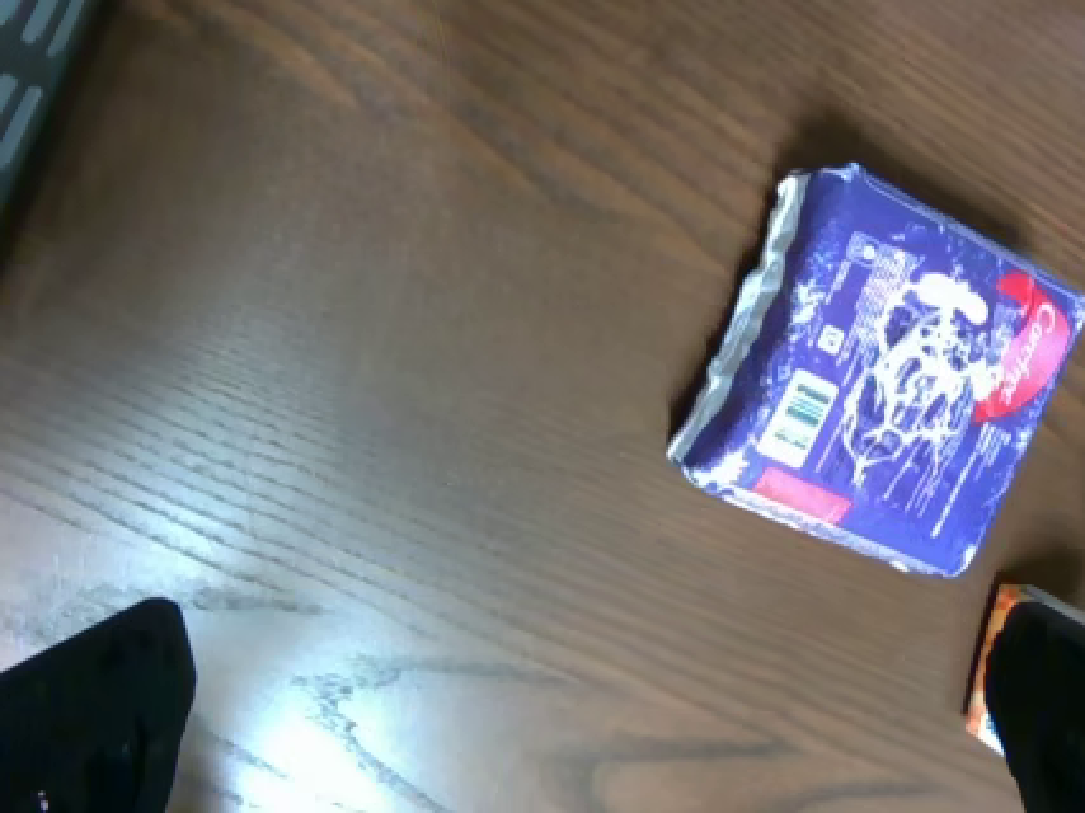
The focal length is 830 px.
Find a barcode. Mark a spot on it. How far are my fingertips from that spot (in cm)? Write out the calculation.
Where the fingertips would meet: pixel (576, 650), depth ≈ 9.5 cm
Barcode: pixel (791, 433), depth ≈ 29.6 cm
Forward = object depth - fingertip depth = 29.6 - 9.5 = 20.1 cm
Right of the fingertips ≈ 7.5 cm
Down from the fingertips ≈ -0.7 cm
Total distance = √(forward² + right² + down²) = √(20.1² + 7.5² + (-0.7)²) = 21.5 cm
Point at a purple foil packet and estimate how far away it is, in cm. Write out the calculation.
Position in the image: (860, 428)
Edges: (805, 529), (947, 219)
Span in the image = √((947 - 805)² + (529 - 219)²) = 341 px
True span ≈ 12.5 cm
Depth = focal length · true span / span in the image = 830 · 12.5 / 341 = 30.4 cm
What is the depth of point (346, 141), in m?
0.300
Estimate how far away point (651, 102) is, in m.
0.325
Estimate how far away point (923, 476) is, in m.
0.311
